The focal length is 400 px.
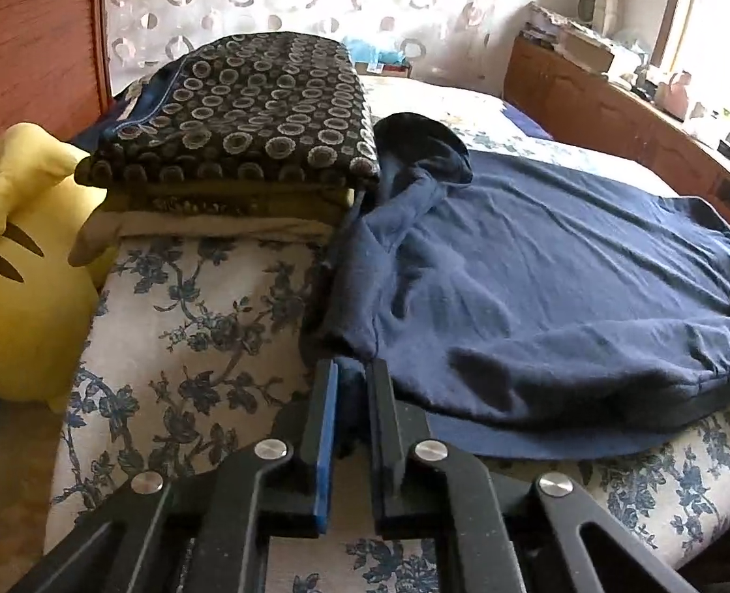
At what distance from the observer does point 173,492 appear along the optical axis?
6.7cm

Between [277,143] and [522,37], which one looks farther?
[522,37]

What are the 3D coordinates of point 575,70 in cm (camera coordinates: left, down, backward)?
(-103.5, -107.8, -154.3)

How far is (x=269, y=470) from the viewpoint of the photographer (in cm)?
7.1

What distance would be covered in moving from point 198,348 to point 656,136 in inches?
68.76

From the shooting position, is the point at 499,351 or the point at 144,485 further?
the point at 499,351

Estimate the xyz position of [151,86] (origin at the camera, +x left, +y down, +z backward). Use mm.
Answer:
(153, -150, -232)

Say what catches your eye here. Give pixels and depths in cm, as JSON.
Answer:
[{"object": "navy garment", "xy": [547, 293], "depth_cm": 24.5}, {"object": "floral bed cover", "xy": [207, 331], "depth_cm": 18.8}]

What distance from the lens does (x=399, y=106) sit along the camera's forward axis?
118.0 centimetres

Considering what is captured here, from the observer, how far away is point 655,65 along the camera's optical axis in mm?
1398

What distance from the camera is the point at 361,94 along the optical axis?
0.281 metres

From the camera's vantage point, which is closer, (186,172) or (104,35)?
(186,172)

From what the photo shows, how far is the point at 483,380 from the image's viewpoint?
17.6cm

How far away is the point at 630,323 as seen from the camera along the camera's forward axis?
218 millimetres

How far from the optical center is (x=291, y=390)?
0.175 m

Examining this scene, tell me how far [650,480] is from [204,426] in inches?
8.83

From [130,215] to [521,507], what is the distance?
0.244m

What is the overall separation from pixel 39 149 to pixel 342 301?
0.457m
